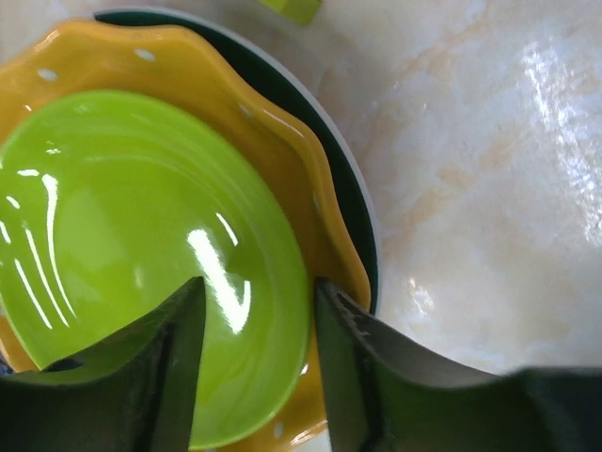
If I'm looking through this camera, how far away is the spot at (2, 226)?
6.4 in
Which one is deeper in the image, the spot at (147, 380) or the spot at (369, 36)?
the spot at (369, 36)
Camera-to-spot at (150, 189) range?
5.7 in
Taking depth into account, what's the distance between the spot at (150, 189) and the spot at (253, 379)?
3.2 in
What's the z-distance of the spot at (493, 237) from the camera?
6.1 in
